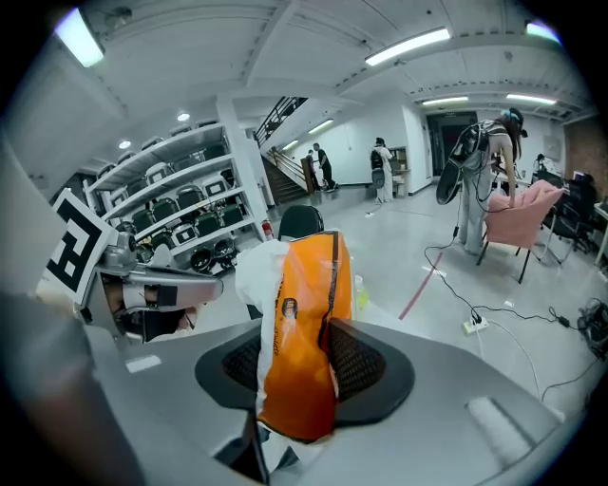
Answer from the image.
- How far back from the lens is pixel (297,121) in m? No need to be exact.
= 4.0
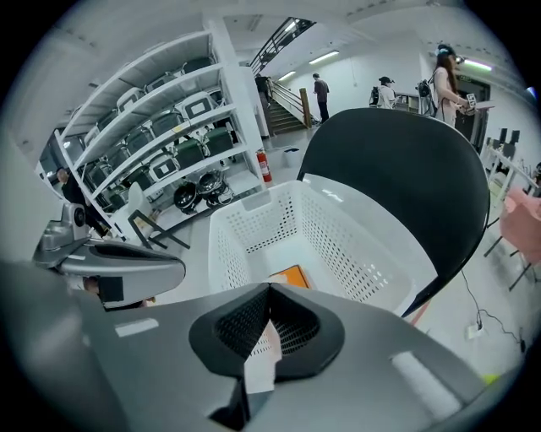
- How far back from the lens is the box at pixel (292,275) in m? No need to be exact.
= 0.3
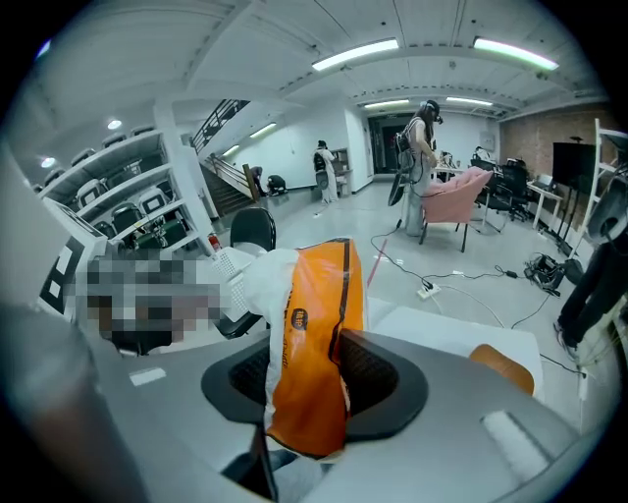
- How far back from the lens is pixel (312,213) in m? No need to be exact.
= 3.0
